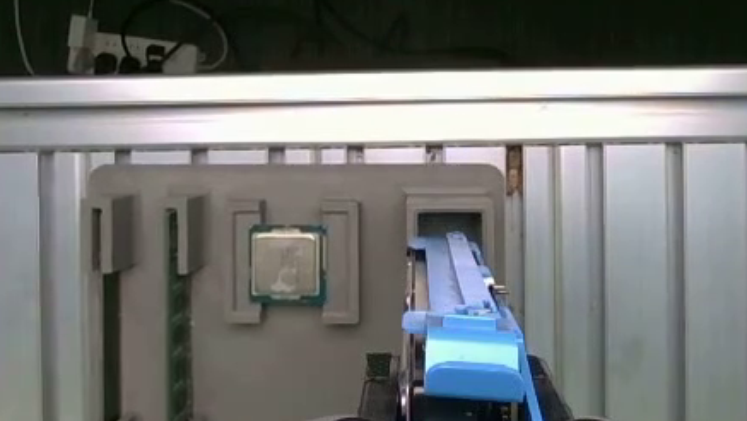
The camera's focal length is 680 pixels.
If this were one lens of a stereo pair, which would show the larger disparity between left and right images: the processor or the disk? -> the disk
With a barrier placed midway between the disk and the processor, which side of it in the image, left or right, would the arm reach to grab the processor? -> left
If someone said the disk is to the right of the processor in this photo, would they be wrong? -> no
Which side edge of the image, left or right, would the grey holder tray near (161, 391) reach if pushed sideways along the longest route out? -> right
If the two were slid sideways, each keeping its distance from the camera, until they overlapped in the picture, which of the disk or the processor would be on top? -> the disk
